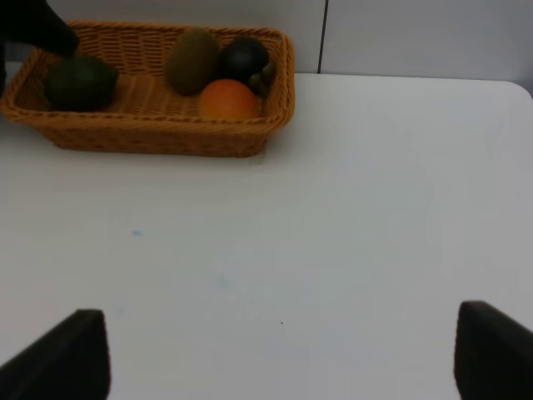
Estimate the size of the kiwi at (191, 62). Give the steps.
Actual size ~ 8.8 cm
Endpoints: (177, 91), (207, 31)
Size in pixels = sqrt((207 - 177)**2 + (91 - 31)**2) = 67 px
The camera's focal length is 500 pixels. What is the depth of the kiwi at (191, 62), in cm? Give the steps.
Depth = focal length * actual size / size in pixels = 500 * 8.8 / 67 = 65.7 cm
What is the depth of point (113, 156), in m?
0.608
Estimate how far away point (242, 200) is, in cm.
56.0
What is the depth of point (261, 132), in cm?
54.6
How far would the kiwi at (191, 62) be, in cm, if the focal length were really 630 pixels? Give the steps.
Depth = focal length * actual size / size in pixels = 630 * 8.8 / 67 = 82.7 cm
